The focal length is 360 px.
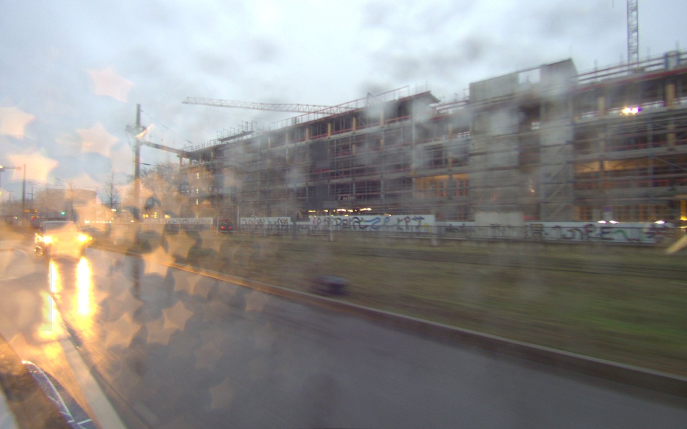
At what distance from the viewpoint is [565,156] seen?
3885 centimetres

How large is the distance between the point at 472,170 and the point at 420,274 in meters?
37.1

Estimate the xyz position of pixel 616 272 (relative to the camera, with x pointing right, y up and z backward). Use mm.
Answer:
(10411, -2154, -13362)

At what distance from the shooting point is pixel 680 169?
39.0 m

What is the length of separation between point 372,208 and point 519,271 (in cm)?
4138

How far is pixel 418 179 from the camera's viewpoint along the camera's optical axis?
48.3 meters

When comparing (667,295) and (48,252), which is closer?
(667,295)

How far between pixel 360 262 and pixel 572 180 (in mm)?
32625

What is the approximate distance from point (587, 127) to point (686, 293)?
3597cm

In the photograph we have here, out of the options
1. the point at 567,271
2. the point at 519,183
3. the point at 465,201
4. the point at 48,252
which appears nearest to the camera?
the point at 567,271

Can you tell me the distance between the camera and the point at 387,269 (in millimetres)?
13473

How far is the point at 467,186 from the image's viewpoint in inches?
2129

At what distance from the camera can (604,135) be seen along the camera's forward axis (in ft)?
115

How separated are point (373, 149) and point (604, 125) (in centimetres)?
3494

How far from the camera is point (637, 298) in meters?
7.39

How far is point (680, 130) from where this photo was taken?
31756 mm

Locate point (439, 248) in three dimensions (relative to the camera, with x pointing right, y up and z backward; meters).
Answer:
(8.01, -2.73, -28.25)

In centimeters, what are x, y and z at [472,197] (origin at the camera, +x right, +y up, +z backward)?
(1703, 193, -4512)

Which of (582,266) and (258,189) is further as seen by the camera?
(258,189)

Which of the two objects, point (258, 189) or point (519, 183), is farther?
point (258, 189)

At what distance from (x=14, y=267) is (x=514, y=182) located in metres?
44.0

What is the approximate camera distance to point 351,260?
18088mm

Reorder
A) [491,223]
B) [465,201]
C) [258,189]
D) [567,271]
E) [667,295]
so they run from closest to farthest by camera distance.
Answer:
[667,295] < [567,271] < [491,223] < [465,201] < [258,189]
